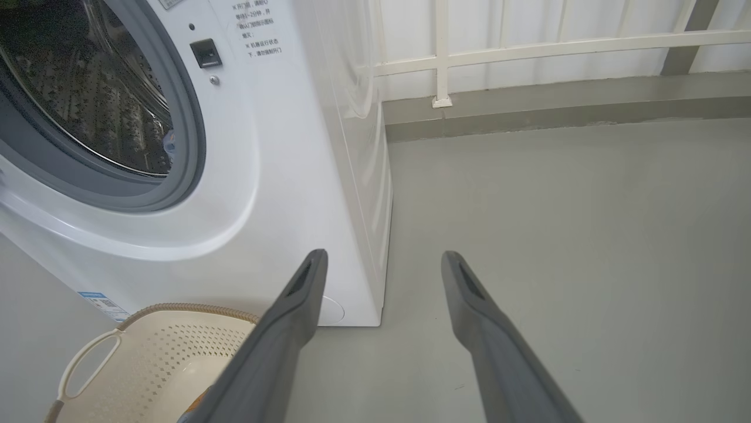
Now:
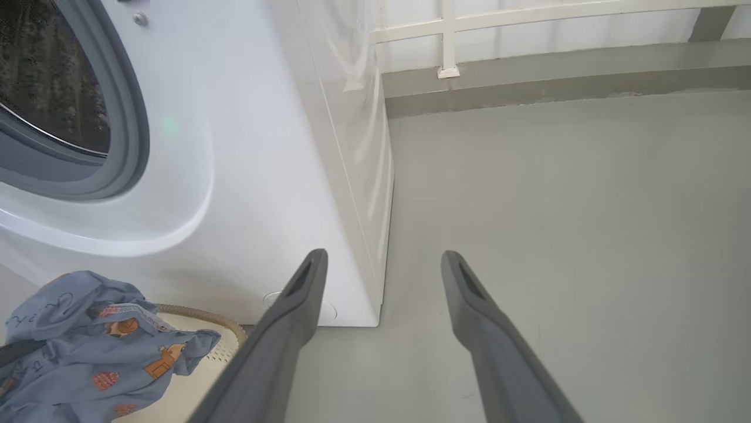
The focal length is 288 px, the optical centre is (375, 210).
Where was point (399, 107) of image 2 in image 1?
[397, 133]
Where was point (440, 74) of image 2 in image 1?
[434, 104]
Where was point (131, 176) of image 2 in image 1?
[183, 192]
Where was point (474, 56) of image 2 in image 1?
[465, 87]
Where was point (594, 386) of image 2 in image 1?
[567, 377]
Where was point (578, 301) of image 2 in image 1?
[555, 305]
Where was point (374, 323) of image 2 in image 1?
[377, 323]
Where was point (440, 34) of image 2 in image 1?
[434, 69]
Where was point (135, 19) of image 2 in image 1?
[211, 80]
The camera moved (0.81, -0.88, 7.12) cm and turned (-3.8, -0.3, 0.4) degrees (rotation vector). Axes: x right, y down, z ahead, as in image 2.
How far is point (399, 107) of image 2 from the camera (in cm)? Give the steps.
In image 1: (397, 133)
Lens distortion: small
With the camera's turn undone = (397, 133) rotated by (3.8, 0.3, -0.4) degrees = (398, 112)
Shift in y = 112 - 107 = 5 px, too small to triangulate
Estimated depth ≈ 88.4 cm
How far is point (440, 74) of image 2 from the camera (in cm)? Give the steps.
In image 1: (434, 104)
Lens distortion: small
With the camera's turn undone = (434, 104) rotated by (3.8, 0.3, -0.4) degrees = (436, 81)
Shift in y = 81 - 74 = 7 px, too small to triangulate
Estimated depth ≈ 90.8 cm
